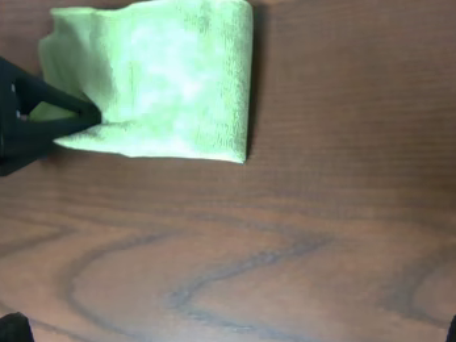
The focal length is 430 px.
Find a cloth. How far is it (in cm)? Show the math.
Pixel: (150, 58)
Edges: (140, 156), (148, 2)
Size in the image = sqrt((148 - 140)^2 + (156 - 2)^2) = 154 px
Real size ≈ 11.5 cm
Depth = focal length * real size / size in the image = 430 * 11.5 / 154 = 32.1 cm
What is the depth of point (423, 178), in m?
0.254
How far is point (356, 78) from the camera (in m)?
0.284
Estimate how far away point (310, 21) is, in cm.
30.6
